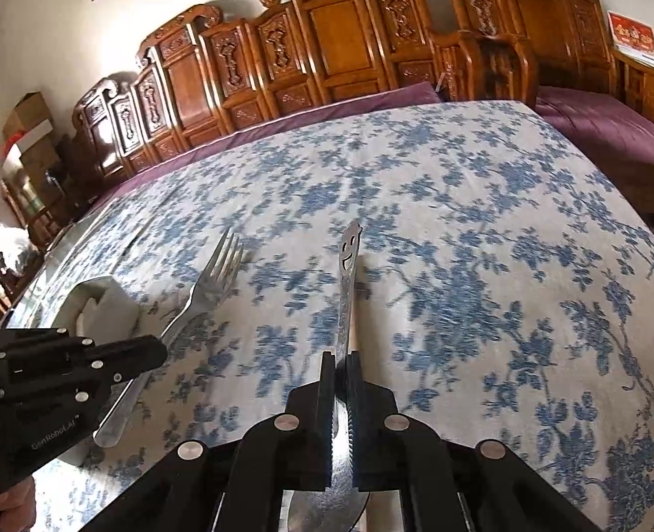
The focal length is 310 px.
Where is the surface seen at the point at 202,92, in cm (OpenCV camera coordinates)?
(-56.4, -78.6, 114.7)

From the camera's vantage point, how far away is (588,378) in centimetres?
12.8

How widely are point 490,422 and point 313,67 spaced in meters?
1.243

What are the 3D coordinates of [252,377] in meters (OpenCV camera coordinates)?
(-0.054, 0.079, 0.207)

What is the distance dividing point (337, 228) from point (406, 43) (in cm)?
103.1

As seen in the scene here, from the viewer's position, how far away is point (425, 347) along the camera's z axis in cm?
18.5

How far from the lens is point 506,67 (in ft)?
1.861

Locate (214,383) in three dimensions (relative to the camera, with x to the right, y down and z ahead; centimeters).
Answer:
(-8.6, 8.8, 21.2)

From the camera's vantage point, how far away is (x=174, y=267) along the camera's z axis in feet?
1.143

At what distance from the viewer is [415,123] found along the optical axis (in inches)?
17.53

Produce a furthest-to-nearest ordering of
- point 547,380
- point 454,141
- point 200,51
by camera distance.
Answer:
point 200,51 → point 454,141 → point 547,380

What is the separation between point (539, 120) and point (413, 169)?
27.7 centimetres

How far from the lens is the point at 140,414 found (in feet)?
0.680

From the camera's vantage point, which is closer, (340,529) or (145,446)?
(340,529)

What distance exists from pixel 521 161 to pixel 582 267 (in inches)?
6.86

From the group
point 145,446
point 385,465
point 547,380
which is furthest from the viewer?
point 145,446

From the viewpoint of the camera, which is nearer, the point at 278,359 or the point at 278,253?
the point at 278,359

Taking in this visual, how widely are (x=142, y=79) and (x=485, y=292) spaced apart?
171.3 cm

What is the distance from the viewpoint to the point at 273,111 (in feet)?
3.793

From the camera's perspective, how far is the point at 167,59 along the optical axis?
1066mm

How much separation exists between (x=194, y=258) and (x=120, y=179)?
1645 mm

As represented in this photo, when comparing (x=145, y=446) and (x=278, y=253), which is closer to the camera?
(x=145, y=446)

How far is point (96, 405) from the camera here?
0.104 meters
